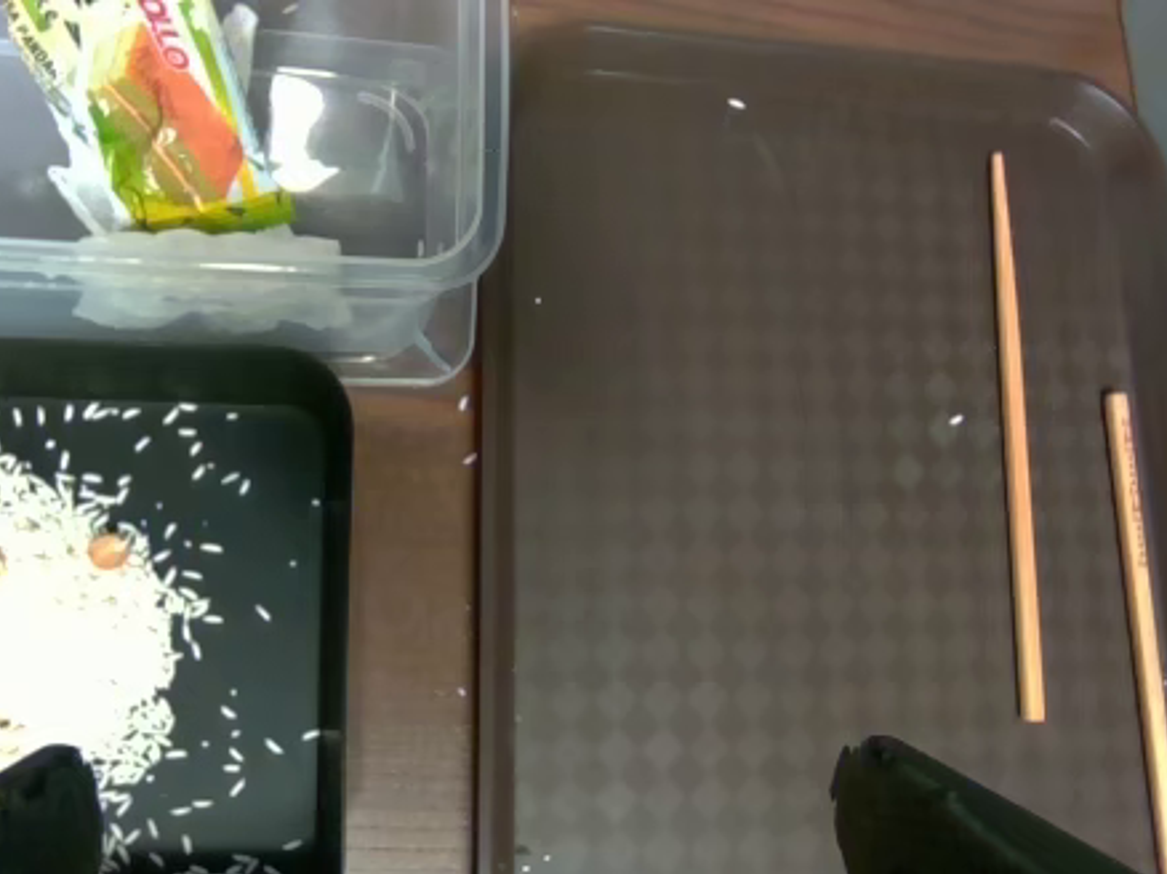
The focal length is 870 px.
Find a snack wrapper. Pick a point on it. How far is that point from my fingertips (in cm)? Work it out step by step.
Where the fingertips would meet: pixel (454, 787), depth ≈ 9.5 cm
Snack wrapper: pixel (150, 107), depth ≈ 26.0 cm
Forward = object depth - fingertip depth = 26.0 - 9.5 = 16.5 cm
Right of the fingertips ≈ -9.3 cm
Down from the fingertips ≈ -14.6 cm
Total distance = √(forward² + right² + down²) = √(16.5² + (-9.3)² + (-14.6)²) = 23.9 cm
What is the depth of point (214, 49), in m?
0.256
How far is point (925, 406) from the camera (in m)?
0.353
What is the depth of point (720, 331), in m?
0.347
